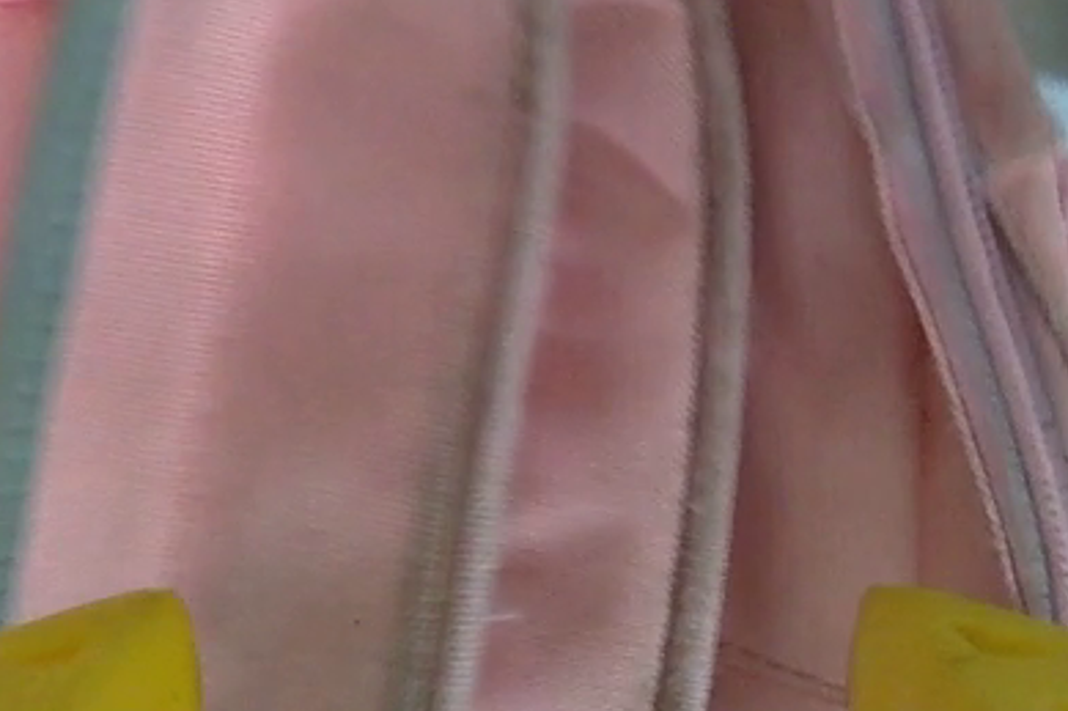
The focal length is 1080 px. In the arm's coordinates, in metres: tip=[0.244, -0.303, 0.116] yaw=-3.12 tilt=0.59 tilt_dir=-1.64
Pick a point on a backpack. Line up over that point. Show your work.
Backpack: at (341, 116)
Where the gripper would land: (508, 567)
Offset right in the image ≈ -0.018 m
Offset up in the image ≈ 0.052 m
Image right, in the arm's axes = (cos(yaw), sin(yaw)) = (cos(-3.12), sin(-3.12)) = (-1.000, -0.022)
Image up, in the arm's axes = (-sin(yaw), cos(yaw)) = (0.022, -1.000)
Move = offset right × image right + offset up × image up = -0.018 × (-1.000, -0.022) + 0.052 × (0.022, -1.000) = (0.019, -0.052) m
Target = tip + move = (0.244, -0.303) + (0.019, -0.052) = (0.263, -0.355) m
Length of the move = √(0.019² + (-0.052)²) = 0.055 m
Lined up to begin with (within 0.02 m)? 0.055 ≥ 0.02, so no
